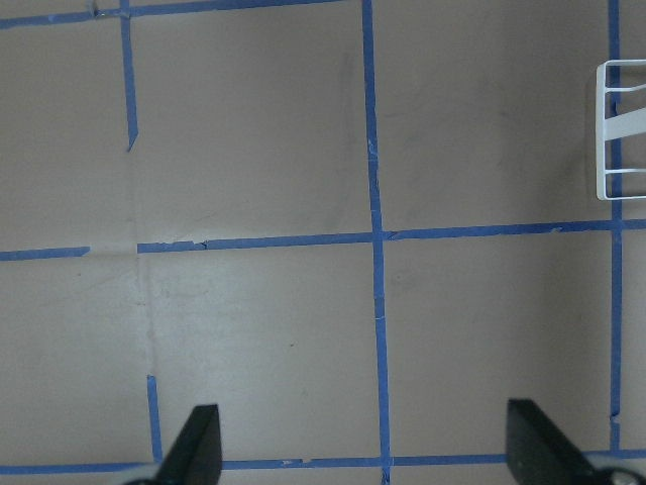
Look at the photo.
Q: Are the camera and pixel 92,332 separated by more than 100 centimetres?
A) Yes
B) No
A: B) No
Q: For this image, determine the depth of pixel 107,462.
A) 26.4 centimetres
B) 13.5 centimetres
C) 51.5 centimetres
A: C) 51.5 centimetres
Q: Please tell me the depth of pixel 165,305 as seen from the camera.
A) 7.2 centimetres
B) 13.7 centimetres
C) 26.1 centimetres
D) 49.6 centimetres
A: D) 49.6 centimetres
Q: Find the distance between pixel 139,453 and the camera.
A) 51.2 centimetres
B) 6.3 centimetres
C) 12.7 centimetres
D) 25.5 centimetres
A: A) 51.2 centimetres
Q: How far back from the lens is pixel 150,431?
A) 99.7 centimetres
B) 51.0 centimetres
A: B) 51.0 centimetres
